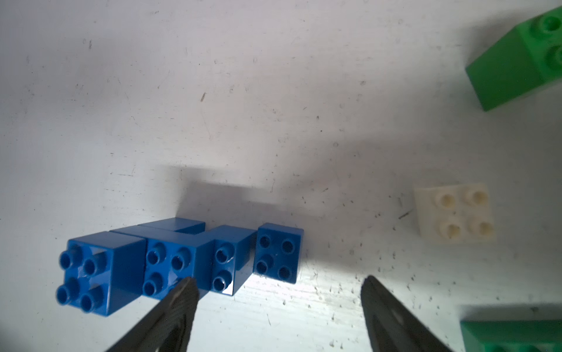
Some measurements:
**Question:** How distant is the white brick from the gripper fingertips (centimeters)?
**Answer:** 10.8 centimetres

